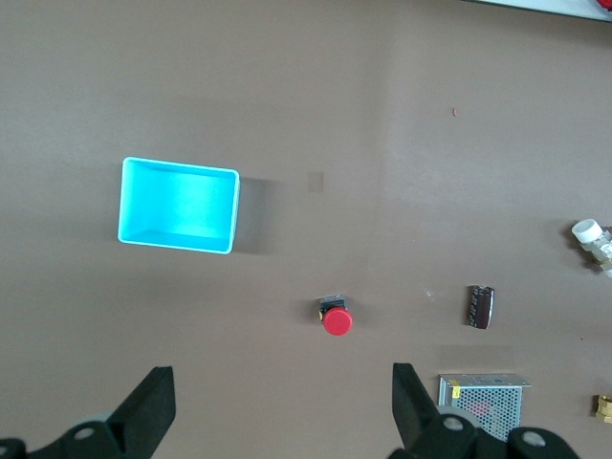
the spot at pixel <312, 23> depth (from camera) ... 20 inches
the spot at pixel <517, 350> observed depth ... 23 inches
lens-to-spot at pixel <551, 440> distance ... 4 inches
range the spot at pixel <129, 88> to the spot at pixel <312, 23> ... 11 inches
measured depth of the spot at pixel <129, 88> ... 20 inches
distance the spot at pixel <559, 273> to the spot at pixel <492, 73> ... 13 inches
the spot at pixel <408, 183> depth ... 22 inches
